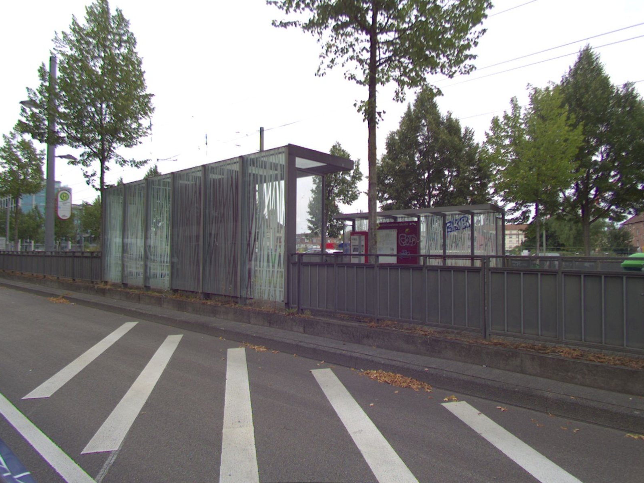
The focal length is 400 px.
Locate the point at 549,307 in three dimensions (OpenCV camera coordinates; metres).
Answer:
(2.27, 0.64, 4.11)

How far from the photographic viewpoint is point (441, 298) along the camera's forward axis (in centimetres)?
488

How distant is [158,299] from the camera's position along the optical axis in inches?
344

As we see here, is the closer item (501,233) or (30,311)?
(30,311)

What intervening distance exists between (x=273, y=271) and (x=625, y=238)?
95.5m

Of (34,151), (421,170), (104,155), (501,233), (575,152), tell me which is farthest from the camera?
(421,170)

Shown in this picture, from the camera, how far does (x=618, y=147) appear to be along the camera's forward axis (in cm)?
2092

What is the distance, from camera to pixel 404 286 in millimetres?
5205

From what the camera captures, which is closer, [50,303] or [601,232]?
[50,303]

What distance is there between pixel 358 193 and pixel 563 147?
29.7 ft

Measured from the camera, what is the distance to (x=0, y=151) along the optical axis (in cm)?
1810

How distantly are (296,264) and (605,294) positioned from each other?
3930 mm

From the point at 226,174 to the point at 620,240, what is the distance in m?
94.9

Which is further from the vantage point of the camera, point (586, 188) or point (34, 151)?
point (586, 188)

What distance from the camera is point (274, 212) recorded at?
21.5 ft

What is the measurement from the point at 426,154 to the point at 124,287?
23575 mm

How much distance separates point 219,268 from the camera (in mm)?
7875

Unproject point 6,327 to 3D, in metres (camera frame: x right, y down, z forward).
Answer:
(-6.04, 1.59, 7.48)

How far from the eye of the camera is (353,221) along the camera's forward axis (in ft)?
68.0

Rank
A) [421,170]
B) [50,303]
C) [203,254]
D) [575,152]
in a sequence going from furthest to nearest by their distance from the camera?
[421,170] → [575,152] → [50,303] → [203,254]

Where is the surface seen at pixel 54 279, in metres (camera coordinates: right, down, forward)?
(-9.42, 1.30, 13.80)

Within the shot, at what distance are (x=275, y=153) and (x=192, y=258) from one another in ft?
10.0

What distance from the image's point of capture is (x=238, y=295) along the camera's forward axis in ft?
23.7
